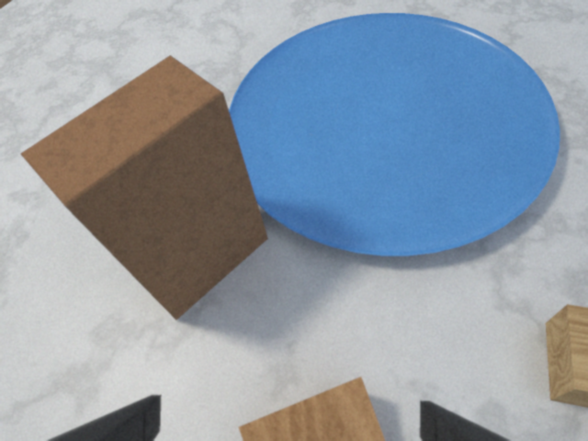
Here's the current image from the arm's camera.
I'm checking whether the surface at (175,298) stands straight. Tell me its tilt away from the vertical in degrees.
0
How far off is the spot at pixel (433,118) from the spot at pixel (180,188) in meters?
0.20
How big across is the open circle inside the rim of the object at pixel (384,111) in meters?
0.22
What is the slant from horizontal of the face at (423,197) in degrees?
0
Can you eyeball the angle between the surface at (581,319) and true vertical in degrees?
90
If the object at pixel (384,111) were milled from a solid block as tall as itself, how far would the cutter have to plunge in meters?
0.01
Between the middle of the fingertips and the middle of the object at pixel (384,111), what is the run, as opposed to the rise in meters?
0.21
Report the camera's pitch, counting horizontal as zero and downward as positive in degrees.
58
